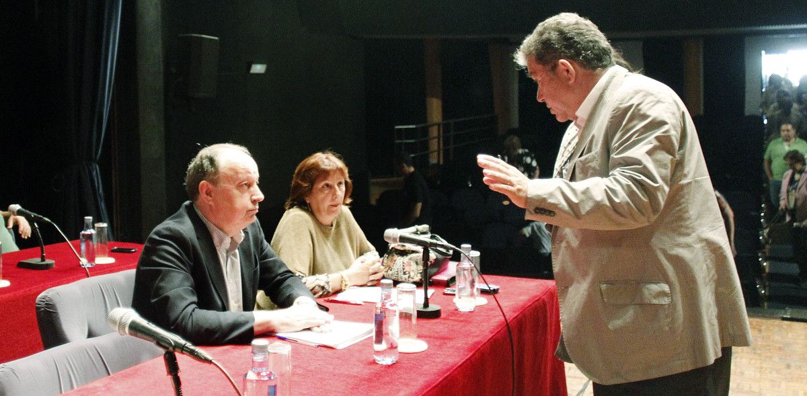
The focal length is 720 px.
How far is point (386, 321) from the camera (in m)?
1.888
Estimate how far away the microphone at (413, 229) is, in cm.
274.8
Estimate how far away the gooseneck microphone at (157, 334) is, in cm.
124.1
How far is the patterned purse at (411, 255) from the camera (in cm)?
287.7
